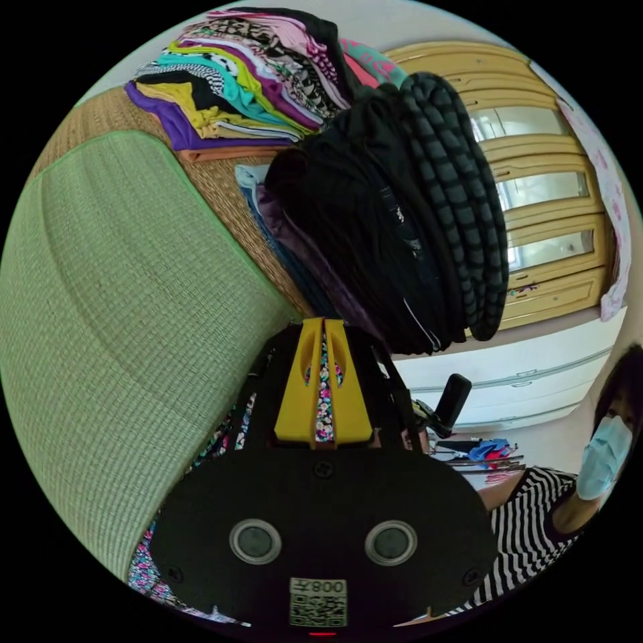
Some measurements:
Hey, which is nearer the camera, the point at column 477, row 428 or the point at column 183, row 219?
the point at column 183, row 219

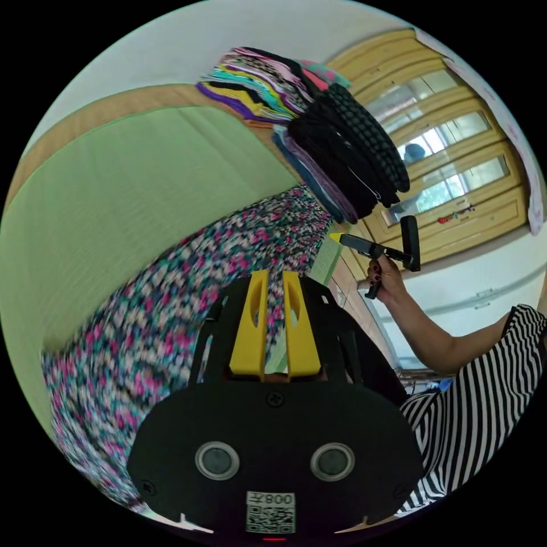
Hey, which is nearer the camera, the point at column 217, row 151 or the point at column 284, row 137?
the point at column 217, row 151

